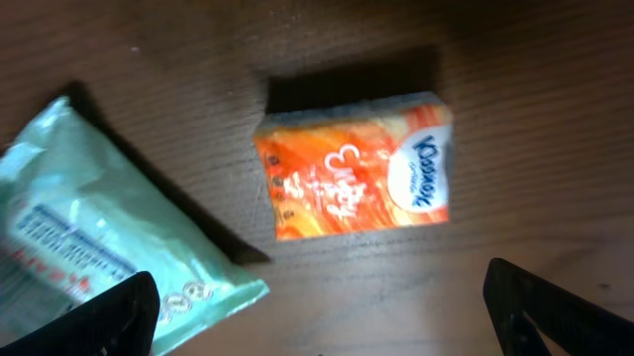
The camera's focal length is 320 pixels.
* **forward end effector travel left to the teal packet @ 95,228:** 43 mm
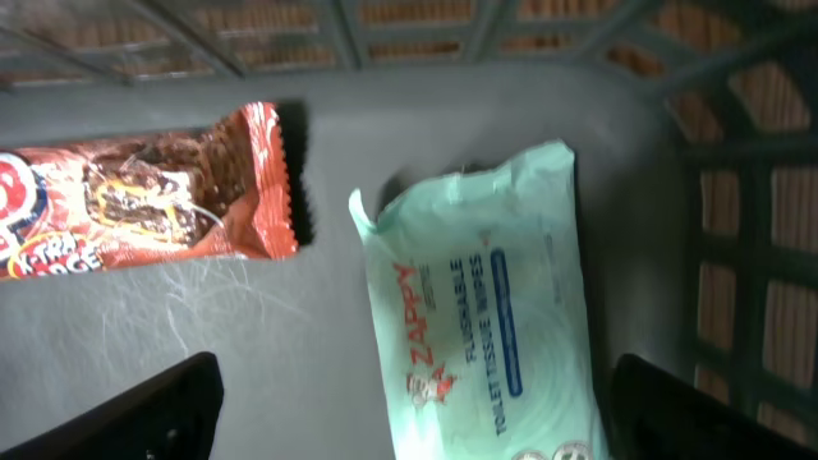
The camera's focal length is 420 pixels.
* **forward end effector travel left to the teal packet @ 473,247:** 39 mm
